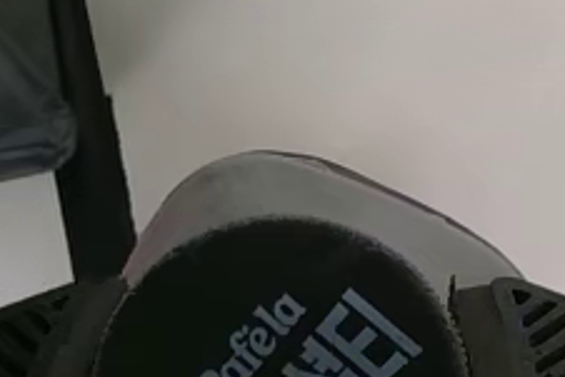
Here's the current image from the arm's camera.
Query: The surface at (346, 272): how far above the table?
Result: ~18.2cm
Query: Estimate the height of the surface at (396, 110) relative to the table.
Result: ~0.0cm
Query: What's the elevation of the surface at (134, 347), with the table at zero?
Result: ~17.8cm
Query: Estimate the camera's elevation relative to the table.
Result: ~27.5cm
